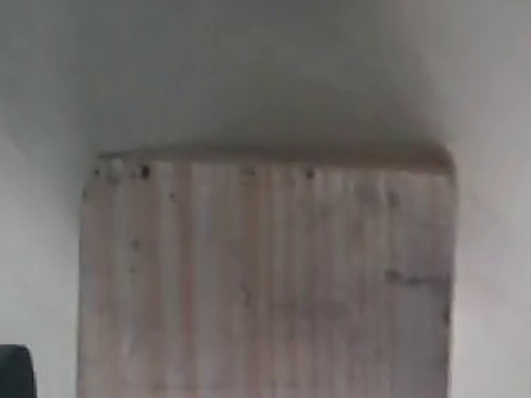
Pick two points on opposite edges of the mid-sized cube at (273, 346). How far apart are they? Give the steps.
True span ≈ 4.8 cm
Edges: (78, 341), (449, 352)
Span in the image = √((449 − 78)² + (352 − 341)²) = 371 px
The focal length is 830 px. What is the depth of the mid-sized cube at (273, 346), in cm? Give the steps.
Depth = focal length × true span ÷ span in the image = 830 × 4.8 ÷ 371 = 10.7 cm
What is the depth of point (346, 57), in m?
0.150
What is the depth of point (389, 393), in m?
0.103
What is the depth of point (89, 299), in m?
0.109
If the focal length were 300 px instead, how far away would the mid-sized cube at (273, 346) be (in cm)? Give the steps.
Depth = focal length × true span ÷ span in the image = 300 × 4.8 ÷ 371 = 3.9 cm
